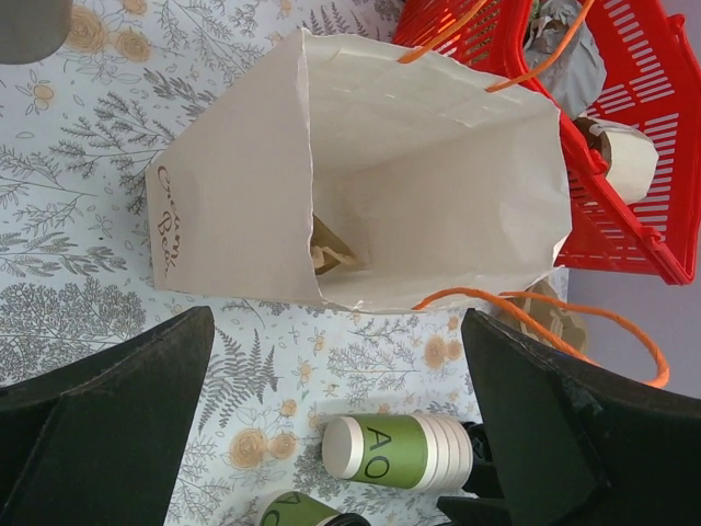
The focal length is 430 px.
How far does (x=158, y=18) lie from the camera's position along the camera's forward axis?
0.395 meters

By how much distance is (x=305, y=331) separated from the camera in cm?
47.7

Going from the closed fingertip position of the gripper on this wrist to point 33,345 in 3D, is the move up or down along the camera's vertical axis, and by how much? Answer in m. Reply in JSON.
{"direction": "down", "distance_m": 0.043}

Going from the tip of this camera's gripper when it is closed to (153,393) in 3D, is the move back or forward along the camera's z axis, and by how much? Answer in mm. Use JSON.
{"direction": "back", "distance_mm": 45}

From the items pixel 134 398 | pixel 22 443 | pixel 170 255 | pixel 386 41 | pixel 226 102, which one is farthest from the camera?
pixel 386 41

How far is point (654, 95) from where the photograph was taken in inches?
25.43

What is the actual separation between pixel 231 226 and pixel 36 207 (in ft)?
0.705

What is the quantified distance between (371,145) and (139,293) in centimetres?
23.8

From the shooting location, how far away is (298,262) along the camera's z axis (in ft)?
0.580

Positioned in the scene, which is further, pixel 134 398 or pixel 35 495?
pixel 134 398

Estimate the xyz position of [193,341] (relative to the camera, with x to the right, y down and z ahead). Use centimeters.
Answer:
(-4.6, 2.3, 13.2)

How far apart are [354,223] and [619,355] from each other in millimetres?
651

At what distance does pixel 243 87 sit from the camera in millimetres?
203

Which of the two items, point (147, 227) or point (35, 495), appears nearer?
point (35, 495)

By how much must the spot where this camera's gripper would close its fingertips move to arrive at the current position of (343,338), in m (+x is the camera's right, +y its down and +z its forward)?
(0.003, 0.066, 0.359)

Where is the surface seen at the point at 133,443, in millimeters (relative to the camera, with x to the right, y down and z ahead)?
(-46, 39, 94)

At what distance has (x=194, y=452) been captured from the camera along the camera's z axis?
1.310 ft

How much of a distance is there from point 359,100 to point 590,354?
2.595 ft

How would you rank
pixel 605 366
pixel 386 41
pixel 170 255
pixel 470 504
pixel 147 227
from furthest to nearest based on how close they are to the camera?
pixel 605 366 → pixel 386 41 → pixel 470 504 → pixel 147 227 → pixel 170 255

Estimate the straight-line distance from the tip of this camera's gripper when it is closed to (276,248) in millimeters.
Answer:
55

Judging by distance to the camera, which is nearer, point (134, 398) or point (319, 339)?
point (134, 398)

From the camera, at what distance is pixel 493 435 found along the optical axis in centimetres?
12.1

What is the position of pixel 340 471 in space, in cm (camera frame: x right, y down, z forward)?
(-0.2, 21.2, 44.3)

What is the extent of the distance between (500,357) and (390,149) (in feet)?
0.849

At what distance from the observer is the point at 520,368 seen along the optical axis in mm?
103

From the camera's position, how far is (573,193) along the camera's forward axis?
1.488 feet

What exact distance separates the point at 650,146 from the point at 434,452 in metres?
0.497
